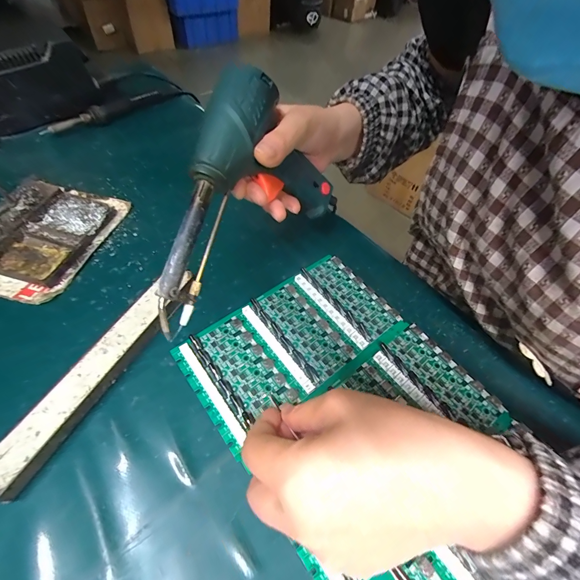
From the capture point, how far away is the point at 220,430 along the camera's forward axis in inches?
8.89

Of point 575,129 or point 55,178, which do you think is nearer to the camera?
point 575,129

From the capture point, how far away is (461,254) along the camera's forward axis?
23.7 centimetres

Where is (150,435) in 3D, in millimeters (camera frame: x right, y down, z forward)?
(-103, 107, 224)

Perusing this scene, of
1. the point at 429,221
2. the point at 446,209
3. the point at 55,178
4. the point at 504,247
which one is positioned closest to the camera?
the point at 504,247

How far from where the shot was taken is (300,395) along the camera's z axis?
0.801 feet

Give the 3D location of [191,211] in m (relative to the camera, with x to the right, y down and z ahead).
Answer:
(-0.065, -0.052, 0.201)

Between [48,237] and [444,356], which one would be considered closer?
[444,356]

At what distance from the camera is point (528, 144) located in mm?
180

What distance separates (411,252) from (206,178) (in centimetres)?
23.9

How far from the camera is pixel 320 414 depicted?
0.175 metres

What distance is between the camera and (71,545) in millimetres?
186

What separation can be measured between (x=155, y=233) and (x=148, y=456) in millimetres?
225

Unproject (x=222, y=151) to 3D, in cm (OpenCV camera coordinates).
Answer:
(-4.4, -9.2, 20.0)

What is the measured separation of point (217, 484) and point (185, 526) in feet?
0.095

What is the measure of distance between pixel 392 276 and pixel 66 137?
0.472 metres

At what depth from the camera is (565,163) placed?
159mm

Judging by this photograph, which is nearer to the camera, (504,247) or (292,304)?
(504,247)

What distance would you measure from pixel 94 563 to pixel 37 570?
0.105ft

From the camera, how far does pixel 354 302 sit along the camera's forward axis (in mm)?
298

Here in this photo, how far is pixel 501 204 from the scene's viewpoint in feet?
0.643

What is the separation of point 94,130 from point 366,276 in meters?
0.434

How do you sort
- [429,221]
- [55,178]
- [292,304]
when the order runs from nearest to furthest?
1. [429,221]
2. [292,304]
3. [55,178]
